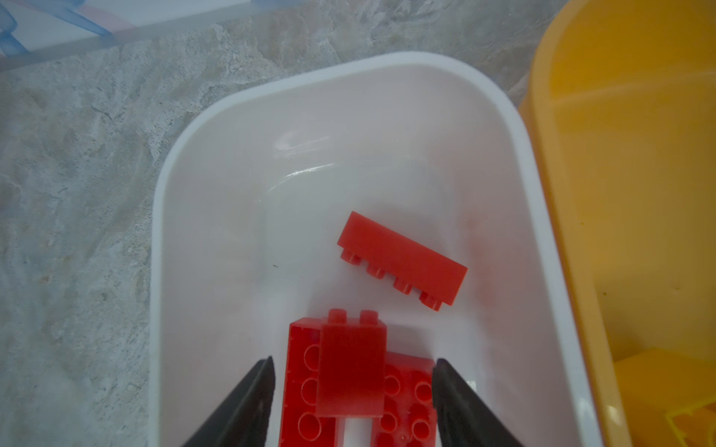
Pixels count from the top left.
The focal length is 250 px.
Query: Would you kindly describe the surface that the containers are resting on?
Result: They are resting on a mottled grey surface that looks like stone or concrete.
Query: Tell me the distance between the camera and the long red brick located at x=403, y=257.
Result: Roughly 127 mm.
Query: Which is the closer of the two, the spot at pixel x=319, y=65 or the spot at pixel x=198, y=413?
Result: The spot at pixel x=198, y=413 is closest.
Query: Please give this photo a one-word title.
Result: Bricks
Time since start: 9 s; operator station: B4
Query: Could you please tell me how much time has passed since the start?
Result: 9 seconds have passed since the start.
Query: Kindly provide the distance between the small red brick located at x=351, y=371 and the spot at pixel x=198, y=413.
Result: Somewhere around 77 mm.
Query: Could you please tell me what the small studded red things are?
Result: Toy building bricks
Query: I'm trying to figure out how much farther back the spot at pixel x=222, y=84 is than the small red brick located at x=351, y=371. Any idea?
Result: The spot at pixel x=222, y=84 is farther by 87 mm.
